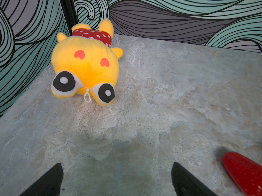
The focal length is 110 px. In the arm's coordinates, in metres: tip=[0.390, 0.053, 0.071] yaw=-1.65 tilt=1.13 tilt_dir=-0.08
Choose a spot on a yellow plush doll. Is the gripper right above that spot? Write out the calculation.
Yellow plush doll: at (85, 69)
Spot straight below the gripper: (117, 176)
Error right in the image ≈ -0.046 m
Error up in the image ≈ 0.120 m
Image right, in the arm's axes = (cos(yaw), sin(yaw)) = (cos(-1.65), sin(-1.65)) = (-0.079, -0.997)
Image up, in the arm's axes = (-sin(yaw), cos(yaw)) = (0.997, -0.079)
Move = error right · image right + error up · image up = -0.046 · (-0.079, -0.997) + 0.120 · (0.997, -0.079) = (0.123, 0.036) m
Goal = tip + move = (0.390, 0.053) + (0.123, 0.036) = (0.513, 0.089) m
Distance to move = √(0.123² + 0.036²) = 0.128 m
Lined up (within 0.02 m)? 0.128 ≥ 0.02, so no
